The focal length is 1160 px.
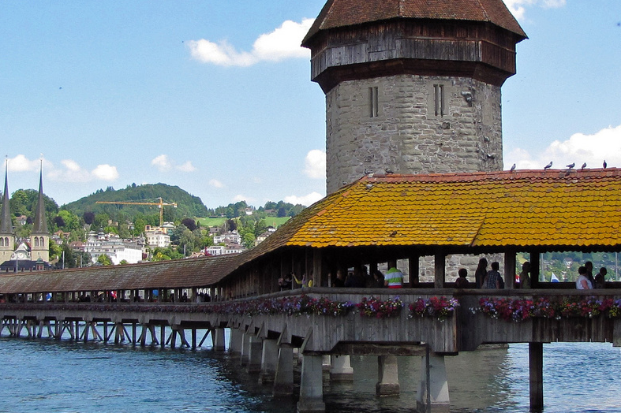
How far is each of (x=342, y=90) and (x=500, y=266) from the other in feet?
32.3

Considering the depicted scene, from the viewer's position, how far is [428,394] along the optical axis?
64.8 feet

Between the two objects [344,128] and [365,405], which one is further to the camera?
[344,128]

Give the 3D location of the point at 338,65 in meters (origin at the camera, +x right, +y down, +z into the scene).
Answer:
(0.99, -5.05, 41.48)

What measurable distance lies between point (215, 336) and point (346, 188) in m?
27.6

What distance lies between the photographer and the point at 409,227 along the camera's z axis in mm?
19019

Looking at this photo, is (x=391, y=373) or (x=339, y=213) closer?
(x=339, y=213)

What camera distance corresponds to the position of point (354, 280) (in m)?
20.2

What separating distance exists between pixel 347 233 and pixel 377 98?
2234 cm

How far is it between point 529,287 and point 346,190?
3753 mm

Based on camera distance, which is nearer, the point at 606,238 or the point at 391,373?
the point at 606,238

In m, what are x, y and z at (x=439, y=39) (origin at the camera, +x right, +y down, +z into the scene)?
(4.51, -5.81, 40.33)

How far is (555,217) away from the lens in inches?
736

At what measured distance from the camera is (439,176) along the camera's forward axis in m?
20.8

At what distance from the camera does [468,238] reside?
18.3 m

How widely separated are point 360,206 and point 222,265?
2650 cm

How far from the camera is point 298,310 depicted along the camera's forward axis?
20.1 meters

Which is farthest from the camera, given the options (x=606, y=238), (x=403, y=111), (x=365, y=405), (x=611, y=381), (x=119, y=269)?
(x=119, y=269)

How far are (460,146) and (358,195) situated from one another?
21.2 m

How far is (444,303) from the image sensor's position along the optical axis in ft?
59.1

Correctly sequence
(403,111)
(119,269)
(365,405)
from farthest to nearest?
(119,269) → (403,111) → (365,405)

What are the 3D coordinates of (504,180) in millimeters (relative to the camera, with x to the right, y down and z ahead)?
(3402, -450, 20229)

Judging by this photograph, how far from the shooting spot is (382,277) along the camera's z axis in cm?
2356
